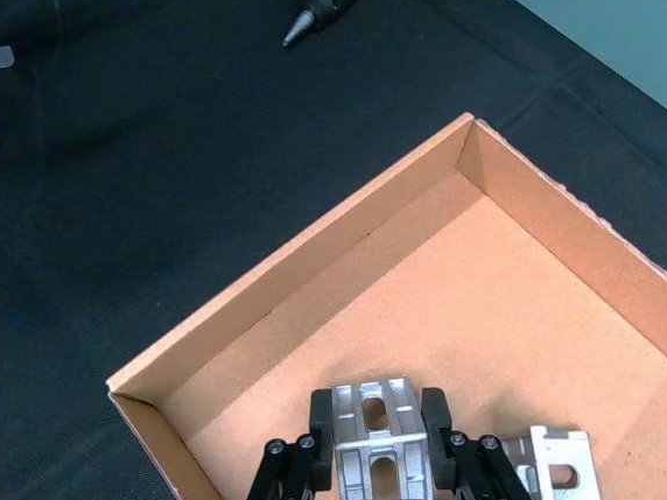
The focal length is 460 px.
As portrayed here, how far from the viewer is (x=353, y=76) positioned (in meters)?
0.285

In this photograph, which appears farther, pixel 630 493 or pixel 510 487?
pixel 630 493

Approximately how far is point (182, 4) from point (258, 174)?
0.148 m

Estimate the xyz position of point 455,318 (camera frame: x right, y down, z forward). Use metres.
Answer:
(0.058, 0.033, 0.219)

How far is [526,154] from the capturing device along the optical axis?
0.262m

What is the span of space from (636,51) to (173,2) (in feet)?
0.977

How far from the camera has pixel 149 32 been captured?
0.297 metres

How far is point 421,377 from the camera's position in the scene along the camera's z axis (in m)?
0.207

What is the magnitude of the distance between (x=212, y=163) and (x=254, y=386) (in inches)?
4.92

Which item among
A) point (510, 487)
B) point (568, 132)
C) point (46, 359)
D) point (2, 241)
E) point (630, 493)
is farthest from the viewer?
point (568, 132)

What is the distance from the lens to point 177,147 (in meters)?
0.261

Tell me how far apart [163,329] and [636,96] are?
305 millimetres

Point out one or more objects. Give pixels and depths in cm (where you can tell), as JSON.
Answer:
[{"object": "silver angle iron", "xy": [372, 429]}, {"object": "box floor", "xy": [471, 305], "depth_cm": 22.2}]

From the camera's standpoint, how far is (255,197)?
0.818ft

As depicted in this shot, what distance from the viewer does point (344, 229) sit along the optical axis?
21.3cm

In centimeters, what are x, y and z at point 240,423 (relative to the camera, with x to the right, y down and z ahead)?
(-4.0, 7.5, 19.9)

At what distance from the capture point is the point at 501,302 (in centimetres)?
22.3

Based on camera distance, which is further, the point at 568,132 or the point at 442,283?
the point at 568,132
